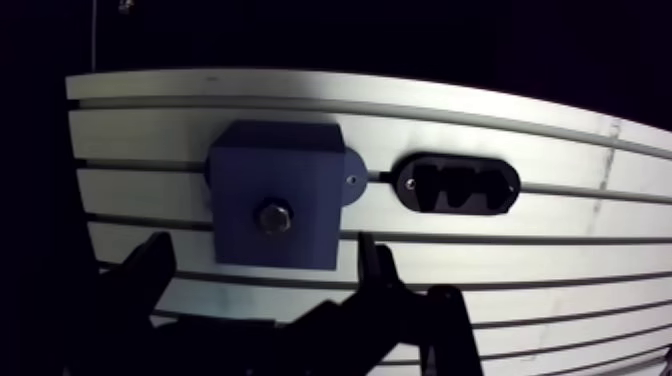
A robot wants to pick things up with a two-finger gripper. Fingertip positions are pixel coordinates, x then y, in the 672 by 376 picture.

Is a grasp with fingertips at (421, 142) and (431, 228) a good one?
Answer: Yes

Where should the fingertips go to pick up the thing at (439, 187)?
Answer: [[450, 137], [465, 223]]

